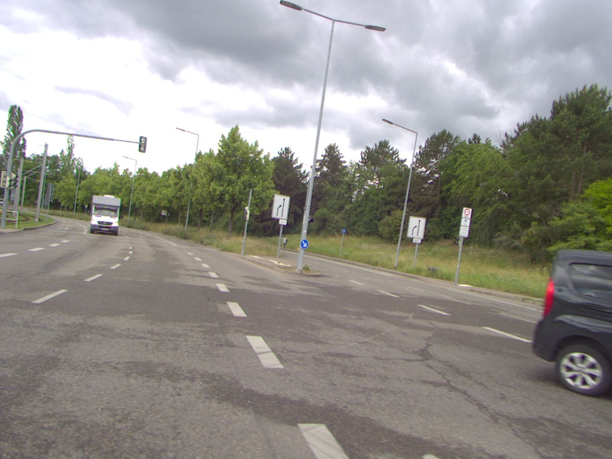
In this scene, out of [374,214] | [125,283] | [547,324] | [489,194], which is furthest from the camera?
[374,214]

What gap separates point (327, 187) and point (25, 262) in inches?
2308

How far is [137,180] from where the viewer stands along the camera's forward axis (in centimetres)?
7959

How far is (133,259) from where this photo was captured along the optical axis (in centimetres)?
1655

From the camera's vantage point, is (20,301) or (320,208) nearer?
(20,301)

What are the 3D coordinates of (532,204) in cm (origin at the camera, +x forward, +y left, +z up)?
(4000, -2133, 225)

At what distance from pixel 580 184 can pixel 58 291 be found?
4072 cm

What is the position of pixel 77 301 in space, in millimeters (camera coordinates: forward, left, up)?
(7483, 4072, -1236)

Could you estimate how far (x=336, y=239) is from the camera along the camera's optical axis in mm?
58386

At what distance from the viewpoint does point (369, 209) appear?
59807mm

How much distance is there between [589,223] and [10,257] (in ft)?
116

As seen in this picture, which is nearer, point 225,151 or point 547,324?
point 547,324

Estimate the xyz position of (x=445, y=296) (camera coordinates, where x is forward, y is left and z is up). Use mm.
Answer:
(17024, -5634, -2632)

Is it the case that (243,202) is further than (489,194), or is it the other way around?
(489,194)

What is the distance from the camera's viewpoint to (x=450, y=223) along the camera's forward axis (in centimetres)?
4950

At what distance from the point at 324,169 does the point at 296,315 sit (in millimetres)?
65398

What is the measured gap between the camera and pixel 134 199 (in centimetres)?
7261

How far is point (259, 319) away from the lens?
7907mm

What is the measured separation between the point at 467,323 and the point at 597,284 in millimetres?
5721

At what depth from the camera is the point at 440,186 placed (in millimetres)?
52587

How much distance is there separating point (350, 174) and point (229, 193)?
3855 centimetres

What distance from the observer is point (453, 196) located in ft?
150

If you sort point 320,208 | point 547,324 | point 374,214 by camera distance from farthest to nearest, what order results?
point 320,208, point 374,214, point 547,324
